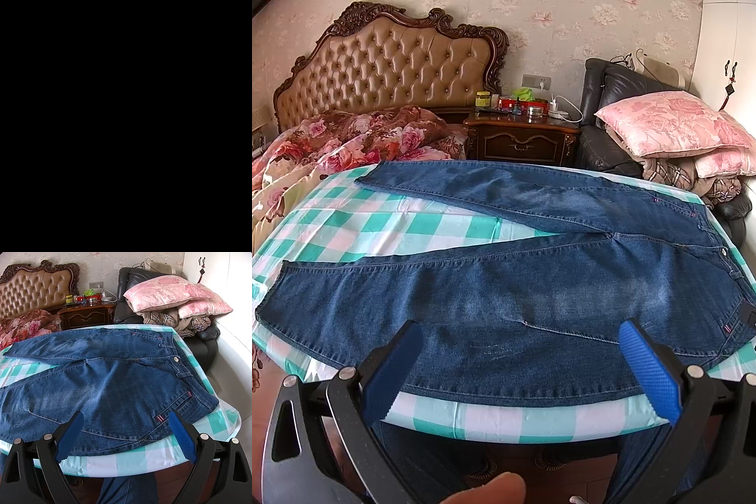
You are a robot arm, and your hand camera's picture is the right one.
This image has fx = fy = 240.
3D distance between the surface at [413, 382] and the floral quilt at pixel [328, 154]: 38.9in
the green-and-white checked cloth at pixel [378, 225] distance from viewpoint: 16.7in
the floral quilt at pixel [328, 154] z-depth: 29.0in
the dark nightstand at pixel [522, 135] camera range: 42.5in
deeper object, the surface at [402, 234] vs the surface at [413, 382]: The surface at [402, 234]
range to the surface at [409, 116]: 42.4in
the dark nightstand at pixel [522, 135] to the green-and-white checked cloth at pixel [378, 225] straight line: 35.5in
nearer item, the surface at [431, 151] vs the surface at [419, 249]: The surface at [419, 249]
